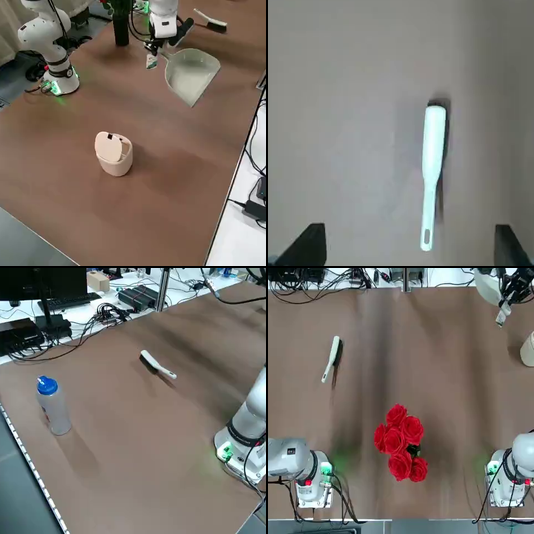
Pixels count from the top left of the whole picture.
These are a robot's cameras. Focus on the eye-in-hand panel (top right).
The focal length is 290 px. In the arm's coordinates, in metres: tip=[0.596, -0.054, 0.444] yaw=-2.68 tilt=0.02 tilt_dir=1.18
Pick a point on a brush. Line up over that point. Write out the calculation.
Brush: pixel (431, 176)
Where the gripper would land: (429, 133)
Gap right in the image ≈ 0.004 m
Gap up in the image ≈ -0.085 m
Image right, in the arm's axes = (cos(yaw), sin(yaw)) = (cos(-2.68), sin(-2.68)) = (-0.895, -0.445)
Image up, in the arm's axes = (-sin(yaw), cos(yaw)) = (0.445, -0.895)
Move = gap right × image right + gap up × image up = 0.004 × (-0.895, -0.445) + (-0.085) × (0.445, -0.895) = (-0.041, 0.074) m
Target = tip + move = (0.596, -0.054) + (-0.041, 0.074) = (0.555, 0.020) m
Distance to move = √((-0.041)² + 0.074²) = 0.085 m
Already lined up (within 0.02 m)? 0.085 ≥ 0.02, so no
